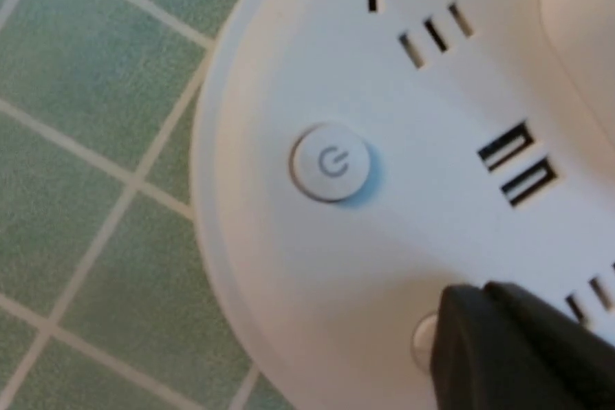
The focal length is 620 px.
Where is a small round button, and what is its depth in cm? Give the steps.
Location: (329, 157)
Endpoints: (307, 194), (354, 133)
Size in pixels = √((354 − 307)² + (194 − 133)²) = 77 px
Real size ≈ 1.5 cm
Depth = focal length × real size / size in pixels = 620 × 1.5 / 77 = 12.1 cm
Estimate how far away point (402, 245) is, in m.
0.12
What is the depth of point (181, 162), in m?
0.15
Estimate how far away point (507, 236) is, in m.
0.13
